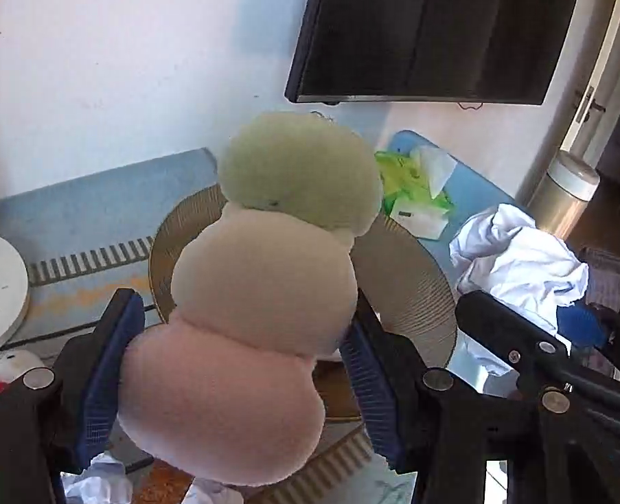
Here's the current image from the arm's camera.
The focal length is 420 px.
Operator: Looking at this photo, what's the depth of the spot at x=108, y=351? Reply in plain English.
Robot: It's roughly 8.5 cm from the lens.
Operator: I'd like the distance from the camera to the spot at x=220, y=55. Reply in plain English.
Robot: Close to 42.0 cm.
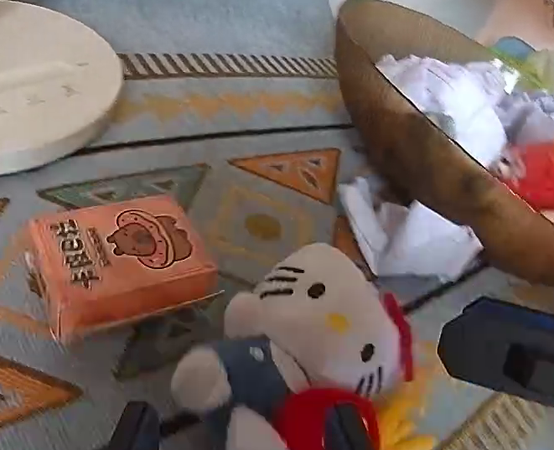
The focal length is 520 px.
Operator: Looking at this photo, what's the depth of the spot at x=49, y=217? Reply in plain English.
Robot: It's roughly 16.0 cm from the lens.
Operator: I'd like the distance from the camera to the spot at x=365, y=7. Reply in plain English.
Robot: Close to 33.9 cm.
